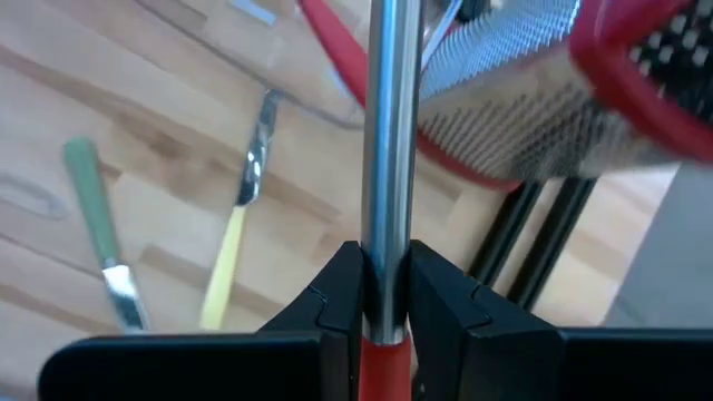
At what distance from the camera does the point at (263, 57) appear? 313 millimetres from the camera.
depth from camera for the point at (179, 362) I'd estimate 34 millimetres.
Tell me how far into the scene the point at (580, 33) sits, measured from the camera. That's 142 millimetres.
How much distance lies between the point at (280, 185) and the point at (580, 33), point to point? Close to 245 millimetres.
